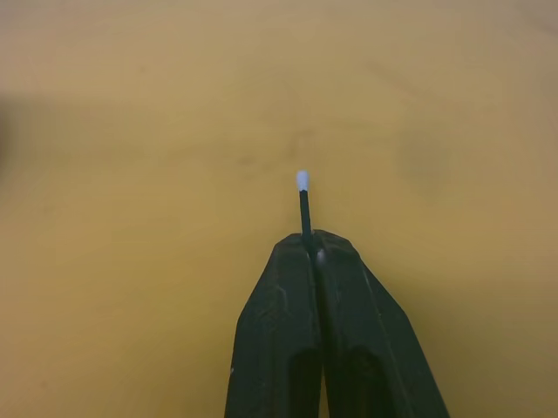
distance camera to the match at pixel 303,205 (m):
0.13
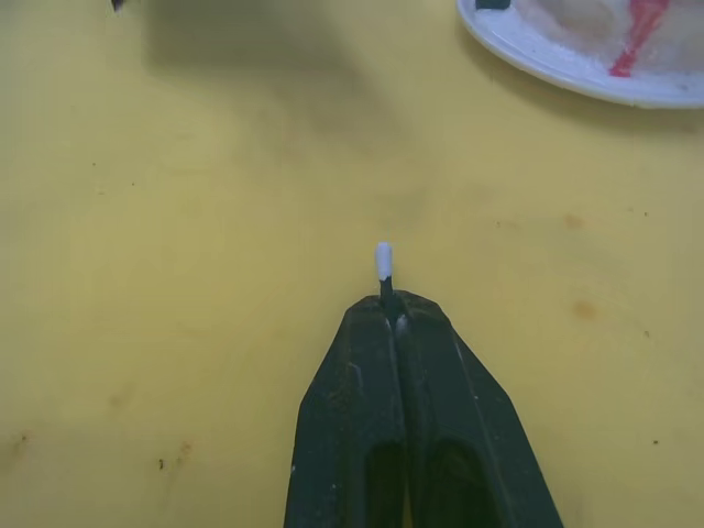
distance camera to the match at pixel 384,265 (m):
0.11
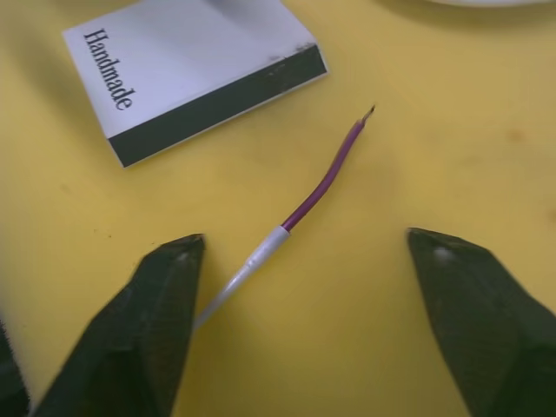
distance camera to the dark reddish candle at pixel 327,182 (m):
0.11
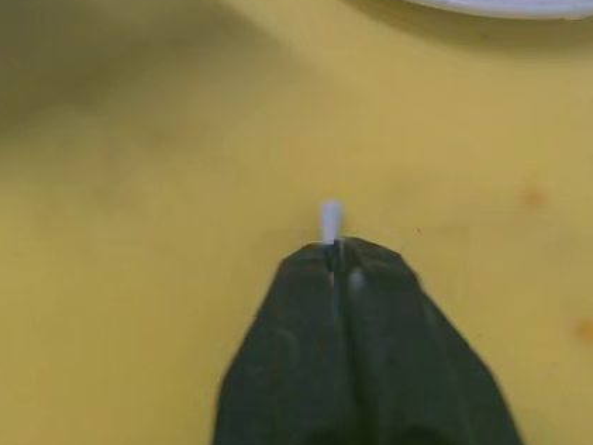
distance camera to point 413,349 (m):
0.07
